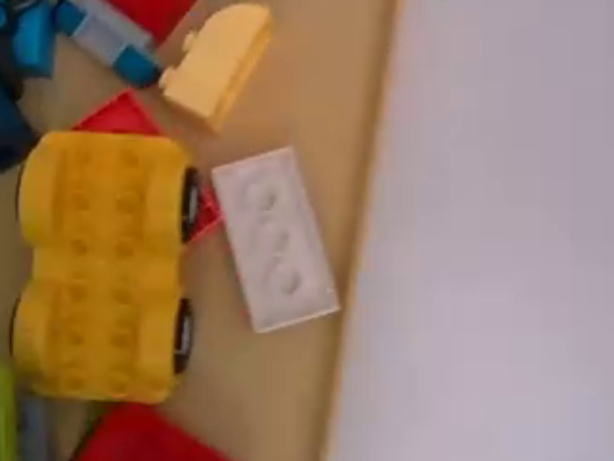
> Which direction and how far sideways to align the fingertips with the yellow car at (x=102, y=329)? In centimeters, please. Roughly is fine.
6 to the left
> How deep is the yellow car relative to the fingertips, in the gripper's pointing direction? In centimeters, please. Roughly is fine.
14
